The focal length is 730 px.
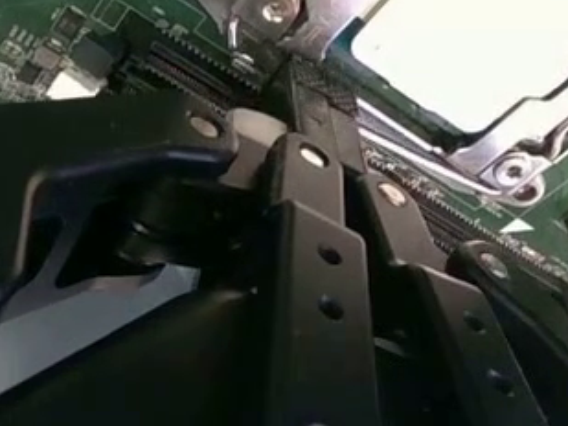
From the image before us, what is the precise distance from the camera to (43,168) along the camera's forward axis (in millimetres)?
87

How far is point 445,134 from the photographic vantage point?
171 millimetres

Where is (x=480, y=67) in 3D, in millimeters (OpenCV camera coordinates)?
(41, -31, 152)

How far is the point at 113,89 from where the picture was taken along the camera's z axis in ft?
0.499

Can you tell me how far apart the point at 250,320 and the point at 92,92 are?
0.248ft

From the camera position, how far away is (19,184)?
8.3 centimetres

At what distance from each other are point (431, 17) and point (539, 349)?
0.068m

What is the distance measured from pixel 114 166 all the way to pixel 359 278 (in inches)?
1.39

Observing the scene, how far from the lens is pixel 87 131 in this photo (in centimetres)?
9.7

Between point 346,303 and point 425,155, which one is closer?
point 346,303

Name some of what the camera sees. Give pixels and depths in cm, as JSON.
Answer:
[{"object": "cpu", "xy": [497, 8], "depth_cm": 14.2}]

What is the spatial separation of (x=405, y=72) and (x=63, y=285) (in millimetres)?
85

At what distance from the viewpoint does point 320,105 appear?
0.143 metres

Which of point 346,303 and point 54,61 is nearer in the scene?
point 346,303

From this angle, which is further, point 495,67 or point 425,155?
point 425,155

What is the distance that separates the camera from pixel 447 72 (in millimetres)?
152

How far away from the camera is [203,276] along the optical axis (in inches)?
4.60

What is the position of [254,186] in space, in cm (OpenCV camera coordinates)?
(-0.5, -0.4, 11.7)
